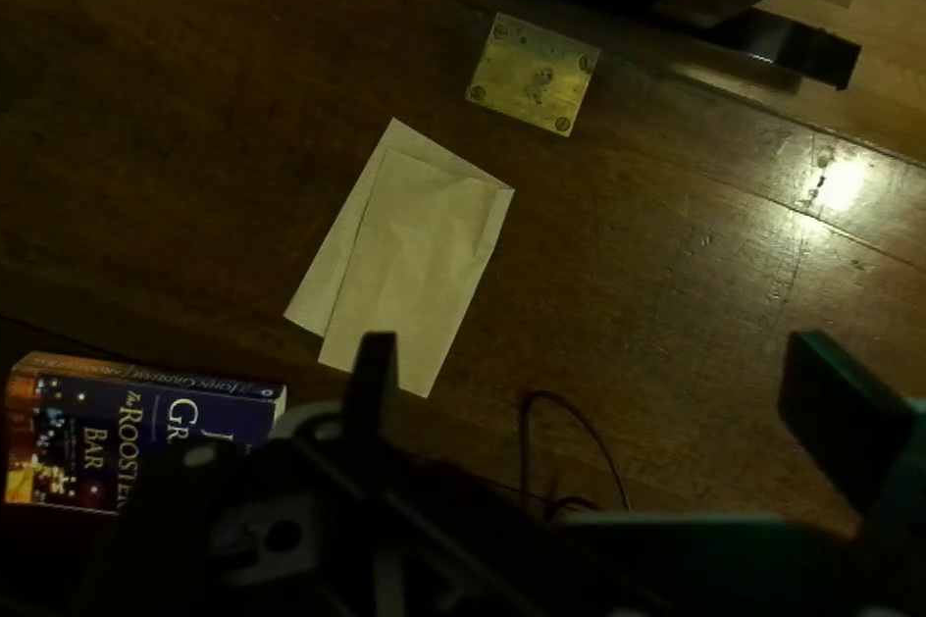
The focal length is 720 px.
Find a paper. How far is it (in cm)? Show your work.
Location: (405, 250)
Endpoints: (347, 370), (461, 159)
Apparent size = √((461 - 347)² + (370 - 159)²) = 240 px
Physical size ≈ 17.7 cm
Depth = focal length × physical size / apparent size = 720 × 17.7 / 240 = 53.1 cm
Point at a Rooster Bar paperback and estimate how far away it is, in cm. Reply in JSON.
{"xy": [100, 412], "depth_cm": 51.0}
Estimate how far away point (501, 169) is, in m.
0.522
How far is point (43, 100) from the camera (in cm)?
52.4
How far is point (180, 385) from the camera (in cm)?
51.5
